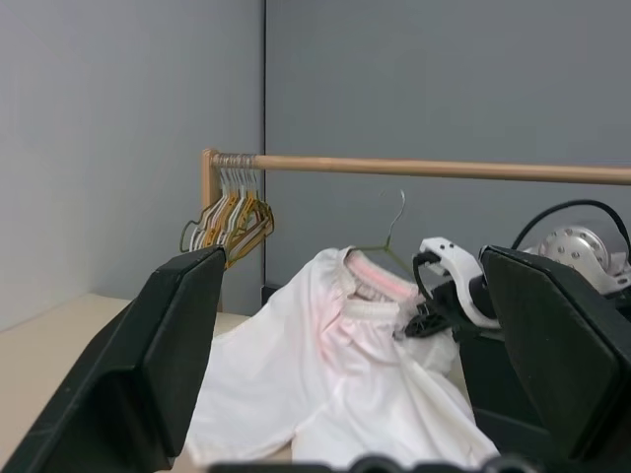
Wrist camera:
Q1. Measured from the camera, is the spot at pixel [434, 409] farther than the spot at pixel [570, 385]? True or false?
A1. True

Q2. Work out how far the spot at pixel [371, 331] is from the camera's viewpoint. A rough figure will do.
A2. Around 509 mm

Q3. Which is at a greater distance from the camera, the spot at pixel [597, 330] or the spot at pixel [95, 288]?
A3. The spot at pixel [95, 288]

Q4. For this image, determine the depth of the spot at pixel [595, 299]. A rough figure will do.
A4. Around 71 mm

Q5. is the spot at pixel [149, 451] closer than 100 mm to the camera
True or false?
A5. True

Q6. If you measured straight from the spot at pixel [434, 409] to the spot at pixel [570, 385] with a ruler, what would you get? A rough figure will do.
A6. Around 392 mm

